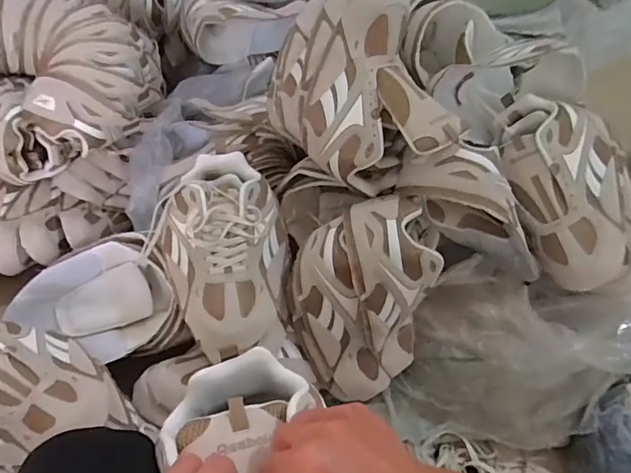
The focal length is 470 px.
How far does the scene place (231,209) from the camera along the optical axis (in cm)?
61.3

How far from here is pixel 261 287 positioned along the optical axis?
2.012 feet

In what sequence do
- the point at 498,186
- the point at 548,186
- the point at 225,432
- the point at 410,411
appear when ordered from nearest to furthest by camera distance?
1. the point at 225,432
2. the point at 498,186
3. the point at 548,186
4. the point at 410,411

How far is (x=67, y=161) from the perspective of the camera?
76.6cm

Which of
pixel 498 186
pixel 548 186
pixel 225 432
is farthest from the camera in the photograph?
pixel 548 186

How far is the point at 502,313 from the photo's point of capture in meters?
0.653

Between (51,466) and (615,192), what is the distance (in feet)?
2.211

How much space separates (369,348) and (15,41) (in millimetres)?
733

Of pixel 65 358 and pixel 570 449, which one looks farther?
pixel 570 449

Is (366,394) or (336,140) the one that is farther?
(366,394)

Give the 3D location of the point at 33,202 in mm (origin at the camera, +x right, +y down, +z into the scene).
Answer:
(-464, -56, 762)

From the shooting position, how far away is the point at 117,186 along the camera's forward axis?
807mm

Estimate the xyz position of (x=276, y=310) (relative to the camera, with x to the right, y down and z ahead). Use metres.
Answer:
(-0.053, 0.100, 0.638)

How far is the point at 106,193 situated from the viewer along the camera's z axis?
2.631 ft

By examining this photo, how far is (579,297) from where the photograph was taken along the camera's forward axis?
27.40 inches

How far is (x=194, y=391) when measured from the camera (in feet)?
1.213

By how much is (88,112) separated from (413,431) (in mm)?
661

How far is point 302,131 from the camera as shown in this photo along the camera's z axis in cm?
61.8

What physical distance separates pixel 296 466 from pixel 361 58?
0.479m

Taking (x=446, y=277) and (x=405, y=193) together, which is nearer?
(x=405, y=193)

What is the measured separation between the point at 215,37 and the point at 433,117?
61.6cm

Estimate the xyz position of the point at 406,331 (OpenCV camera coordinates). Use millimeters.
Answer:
(127, 133, 669)

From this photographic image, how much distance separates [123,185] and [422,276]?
535mm
